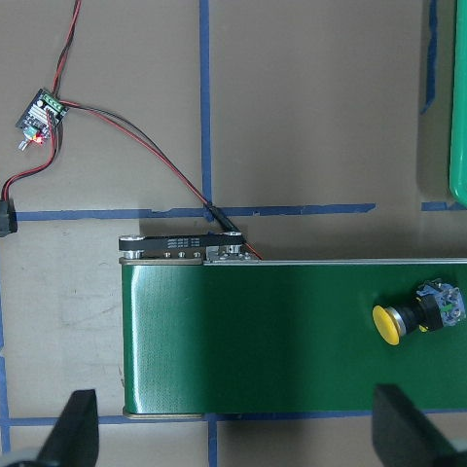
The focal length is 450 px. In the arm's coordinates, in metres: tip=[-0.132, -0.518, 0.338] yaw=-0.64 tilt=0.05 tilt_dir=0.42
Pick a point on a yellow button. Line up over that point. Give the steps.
Yellow button: at (384, 321)
Spot straight below the gripper: (204, 275)
Error right in the image ≈ 0.170 m
Error up in the image ≈ -0.048 m
Image right, in the arm's axes = (cos(yaw), sin(yaw)) = (cos(-0.64), sin(-0.64)) = (0.802, -0.597)
Image up, in the arm's axes = (-sin(yaw), cos(yaw)) = (0.597, 0.802)
Move = error right × image right + error up × image up = 0.170 × (0.802, -0.597) + (-0.048) × (0.597, 0.802) = (0.108, -0.140) m
Goal = tip + move = (-0.132, -0.518) + (0.108, -0.140) = (-0.024, -0.658) m
Length of the move = √(0.108² + (-0.140)²) = 0.177 m
Lined up before moving (within 0.02 m)? 0.177 ≥ 0.02, so no
